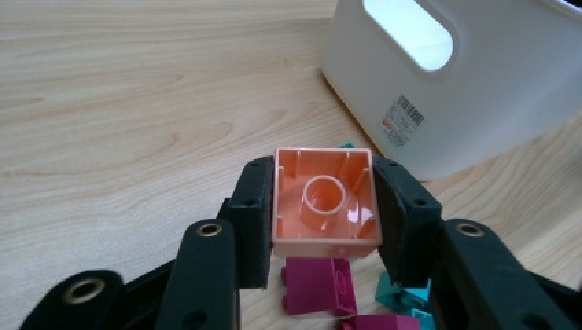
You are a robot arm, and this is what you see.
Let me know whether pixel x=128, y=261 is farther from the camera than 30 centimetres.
No.
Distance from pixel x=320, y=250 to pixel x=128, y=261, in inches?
Best guess: 5.0 inches.
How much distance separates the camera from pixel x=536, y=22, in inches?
Depth: 5.3 inches.
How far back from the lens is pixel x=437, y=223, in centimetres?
7.3 centimetres or so.
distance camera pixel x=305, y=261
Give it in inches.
Roughly 6.6 inches.
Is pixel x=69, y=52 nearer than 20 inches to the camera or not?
Yes.
